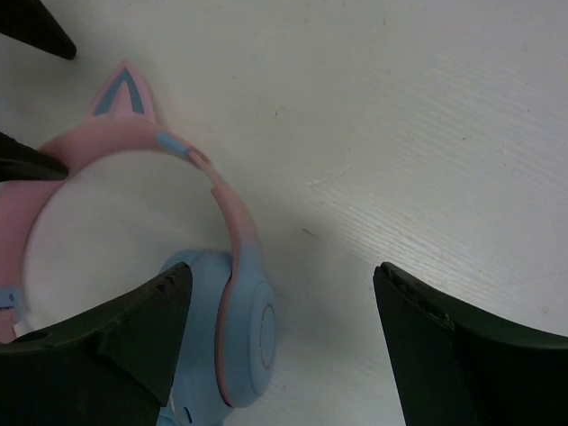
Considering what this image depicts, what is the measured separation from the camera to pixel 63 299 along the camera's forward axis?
242 mm

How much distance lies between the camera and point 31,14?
219mm

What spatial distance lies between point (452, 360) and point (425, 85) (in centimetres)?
19.4

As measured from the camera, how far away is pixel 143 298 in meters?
0.100

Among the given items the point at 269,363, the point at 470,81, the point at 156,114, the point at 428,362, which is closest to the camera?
the point at 428,362

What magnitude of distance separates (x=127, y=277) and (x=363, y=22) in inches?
9.16

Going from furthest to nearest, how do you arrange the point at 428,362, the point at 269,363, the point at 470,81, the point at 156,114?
1. the point at 156,114
2. the point at 470,81
3. the point at 269,363
4. the point at 428,362

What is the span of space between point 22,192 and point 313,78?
215 millimetres

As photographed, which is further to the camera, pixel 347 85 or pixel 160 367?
pixel 347 85

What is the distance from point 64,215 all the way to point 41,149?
4.7 centimetres

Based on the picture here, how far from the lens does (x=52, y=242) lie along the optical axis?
245 mm

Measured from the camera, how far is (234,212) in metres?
0.226

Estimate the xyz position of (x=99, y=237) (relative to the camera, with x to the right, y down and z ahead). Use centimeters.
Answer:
(-12.8, 1.7, 24.2)

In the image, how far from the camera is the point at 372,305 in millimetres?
221

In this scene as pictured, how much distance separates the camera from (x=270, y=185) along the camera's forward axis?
233 mm

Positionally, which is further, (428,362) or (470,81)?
(470,81)

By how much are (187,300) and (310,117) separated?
0.476 ft

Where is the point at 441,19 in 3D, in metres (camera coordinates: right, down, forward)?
(0.102, -0.126, 0.228)

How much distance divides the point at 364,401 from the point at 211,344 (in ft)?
0.371

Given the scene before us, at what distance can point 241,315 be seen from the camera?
0.573ft

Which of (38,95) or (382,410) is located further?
(38,95)

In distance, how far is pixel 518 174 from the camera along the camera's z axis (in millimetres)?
217

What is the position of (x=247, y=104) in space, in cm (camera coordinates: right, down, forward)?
(-2.5, -7.2, 23.8)
